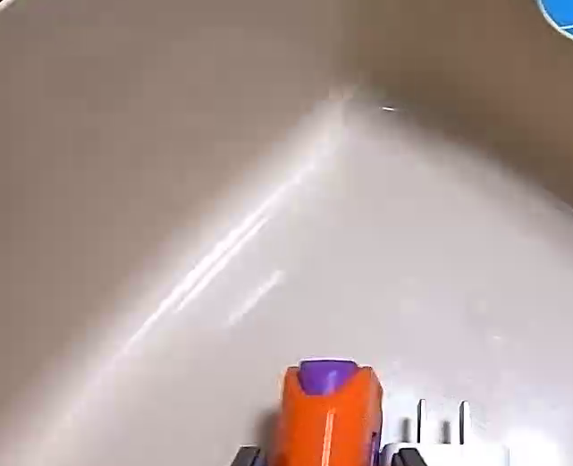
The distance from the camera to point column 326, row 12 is 0.214m.
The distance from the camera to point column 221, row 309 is 0.214m.
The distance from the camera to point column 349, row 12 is 0.220m.
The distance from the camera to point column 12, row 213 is 0.150m.
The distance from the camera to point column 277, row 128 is 0.232m.
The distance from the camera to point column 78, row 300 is 0.188m.
